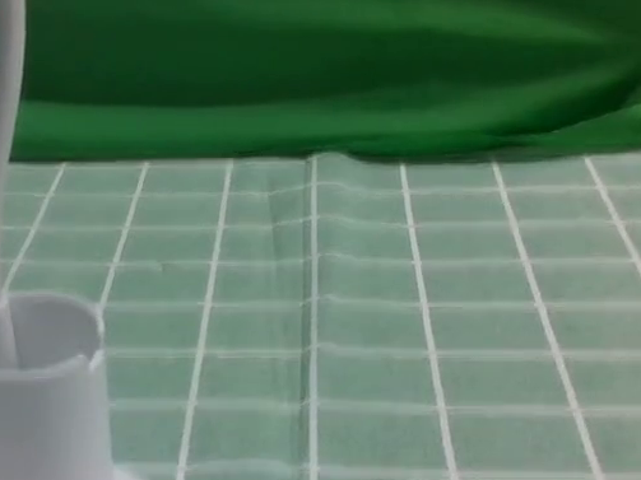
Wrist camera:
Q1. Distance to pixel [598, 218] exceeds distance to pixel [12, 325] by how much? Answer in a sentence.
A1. It's 262 millimetres deeper.

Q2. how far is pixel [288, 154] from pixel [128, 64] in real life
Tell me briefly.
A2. 101 millimetres or so.

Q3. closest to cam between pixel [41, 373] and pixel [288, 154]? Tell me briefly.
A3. Pixel [41, 373].

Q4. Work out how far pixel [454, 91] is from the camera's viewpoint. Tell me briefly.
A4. Roughly 651 millimetres.

